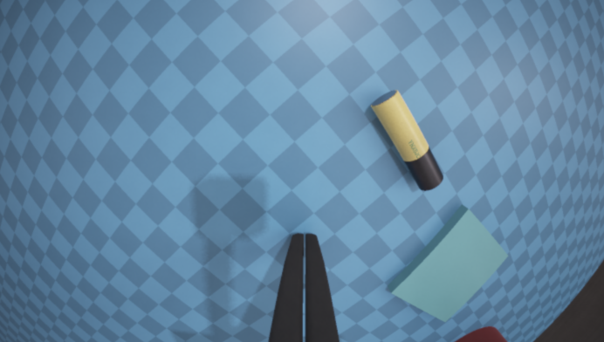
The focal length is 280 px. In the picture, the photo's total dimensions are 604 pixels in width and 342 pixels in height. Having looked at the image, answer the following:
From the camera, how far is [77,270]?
5.38 inches

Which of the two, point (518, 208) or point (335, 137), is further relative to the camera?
point (518, 208)

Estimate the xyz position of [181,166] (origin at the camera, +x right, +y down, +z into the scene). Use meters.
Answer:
(-0.058, -0.002, 0.125)

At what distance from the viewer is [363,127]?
0.416ft

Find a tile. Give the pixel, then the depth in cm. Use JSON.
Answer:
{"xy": [449, 267], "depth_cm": 14.8}

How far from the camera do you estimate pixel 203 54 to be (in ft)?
0.365

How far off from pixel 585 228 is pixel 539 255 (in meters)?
0.086

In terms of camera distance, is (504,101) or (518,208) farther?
(518,208)

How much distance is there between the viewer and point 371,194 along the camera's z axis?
137 millimetres

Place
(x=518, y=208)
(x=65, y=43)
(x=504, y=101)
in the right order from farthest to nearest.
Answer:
(x=518, y=208) > (x=504, y=101) > (x=65, y=43)

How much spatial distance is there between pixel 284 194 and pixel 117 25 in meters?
0.121

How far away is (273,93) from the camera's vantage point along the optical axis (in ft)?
0.391

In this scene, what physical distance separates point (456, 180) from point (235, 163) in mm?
120

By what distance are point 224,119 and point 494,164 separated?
15.3 cm

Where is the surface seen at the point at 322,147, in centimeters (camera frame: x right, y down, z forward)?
(1.0, -1.1, 12.8)

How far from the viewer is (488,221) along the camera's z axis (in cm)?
15.0

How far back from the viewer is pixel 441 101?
0.126m

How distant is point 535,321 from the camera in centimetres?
20.4

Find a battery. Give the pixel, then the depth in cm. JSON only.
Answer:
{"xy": [408, 140], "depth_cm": 11.6}
